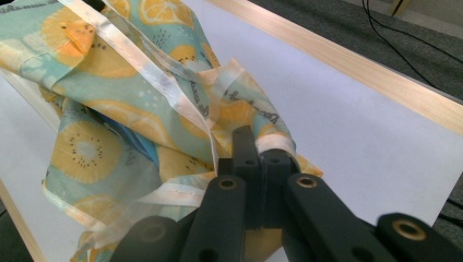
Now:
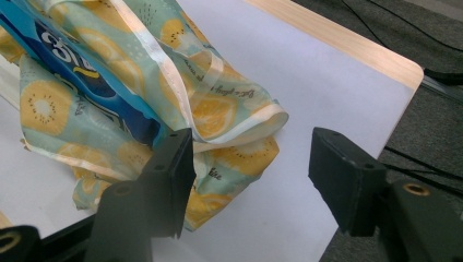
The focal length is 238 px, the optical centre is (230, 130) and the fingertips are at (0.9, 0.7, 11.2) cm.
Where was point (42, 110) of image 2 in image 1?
[84, 153]
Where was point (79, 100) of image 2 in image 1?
[129, 149]
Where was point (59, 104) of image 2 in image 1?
[108, 150]
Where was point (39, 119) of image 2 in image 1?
[78, 161]
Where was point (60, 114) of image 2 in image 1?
[107, 160]
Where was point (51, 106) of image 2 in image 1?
[98, 150]
